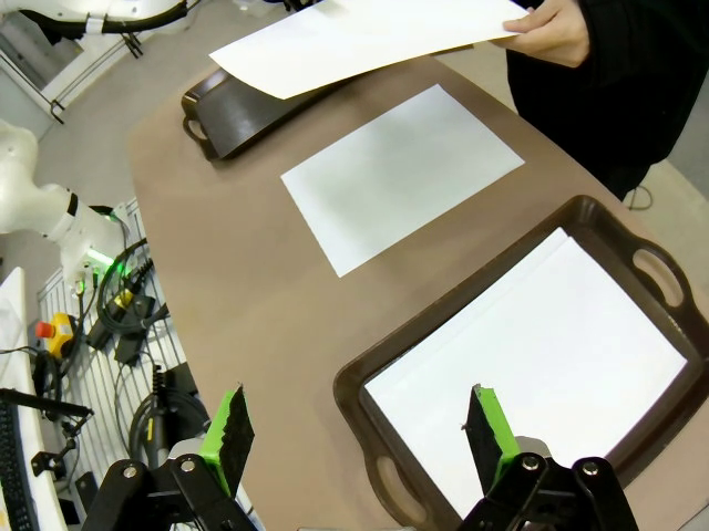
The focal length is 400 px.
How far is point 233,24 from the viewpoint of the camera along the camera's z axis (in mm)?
2426

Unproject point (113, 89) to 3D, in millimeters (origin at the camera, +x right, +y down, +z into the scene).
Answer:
(-1962, -1605, 2750)

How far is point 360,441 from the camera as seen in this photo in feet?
1.29

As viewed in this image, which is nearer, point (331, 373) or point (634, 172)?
point (331, 373)

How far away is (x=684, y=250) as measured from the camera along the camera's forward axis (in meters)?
1.06

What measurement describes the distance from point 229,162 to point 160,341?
36.7 cm

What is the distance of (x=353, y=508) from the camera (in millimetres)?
386

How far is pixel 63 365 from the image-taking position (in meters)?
0.74

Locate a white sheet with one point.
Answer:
[355,38]

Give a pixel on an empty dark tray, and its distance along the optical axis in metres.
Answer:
(238, 105), 0.710 metres

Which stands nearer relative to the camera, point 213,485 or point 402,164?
point 213,485

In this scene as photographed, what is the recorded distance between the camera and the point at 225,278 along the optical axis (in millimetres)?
563

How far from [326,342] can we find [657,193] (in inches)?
56.51

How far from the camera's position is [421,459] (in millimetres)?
378

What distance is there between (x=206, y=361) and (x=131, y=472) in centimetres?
45.7

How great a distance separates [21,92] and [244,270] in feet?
12.57

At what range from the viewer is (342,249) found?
0.51 metres

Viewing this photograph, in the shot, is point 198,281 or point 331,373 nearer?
point 331,373

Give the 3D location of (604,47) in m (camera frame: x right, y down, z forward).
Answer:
(0.248, -0.222, 0.283)
